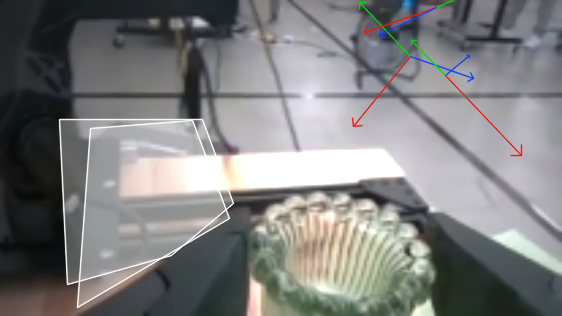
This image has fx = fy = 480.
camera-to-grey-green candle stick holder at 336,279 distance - 118 mm
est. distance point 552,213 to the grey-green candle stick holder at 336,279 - 2476 mm
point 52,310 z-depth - 373 mm
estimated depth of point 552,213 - 2230 mm
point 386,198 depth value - 529 mm
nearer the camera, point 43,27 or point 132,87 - point 43,27
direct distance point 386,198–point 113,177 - 292 mm
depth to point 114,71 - 3072 mm
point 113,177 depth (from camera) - 500 mm
